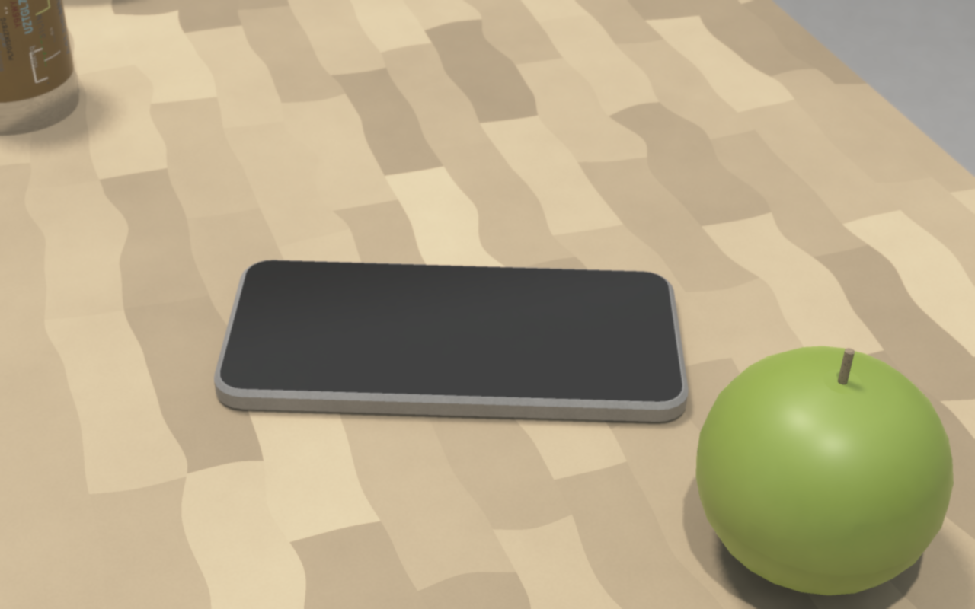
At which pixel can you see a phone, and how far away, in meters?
(453, 342), 0.453 meters

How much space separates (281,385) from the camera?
1.423 feet

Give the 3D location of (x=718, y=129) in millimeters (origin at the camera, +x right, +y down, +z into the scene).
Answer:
(96, -73, 581)

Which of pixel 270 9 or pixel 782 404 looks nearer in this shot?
pixel 782 404

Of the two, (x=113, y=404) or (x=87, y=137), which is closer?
(x=113, y=404)

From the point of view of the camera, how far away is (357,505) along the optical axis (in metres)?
0.405

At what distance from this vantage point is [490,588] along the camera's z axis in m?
0.381

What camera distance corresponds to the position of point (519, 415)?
434mm

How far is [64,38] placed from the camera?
22.18 inches

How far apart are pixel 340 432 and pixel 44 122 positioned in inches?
8.81

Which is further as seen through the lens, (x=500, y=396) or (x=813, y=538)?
(x=500, y=396)

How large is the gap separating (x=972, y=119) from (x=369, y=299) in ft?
5.285

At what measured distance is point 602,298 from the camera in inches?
18.62

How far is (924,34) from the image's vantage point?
210.0cm

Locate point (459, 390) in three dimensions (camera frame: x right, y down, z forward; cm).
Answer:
(-0.9, 2.7, 43.4)

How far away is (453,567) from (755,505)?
0.286 feet

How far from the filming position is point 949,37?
2.094 metres

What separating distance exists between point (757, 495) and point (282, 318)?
0.179 m
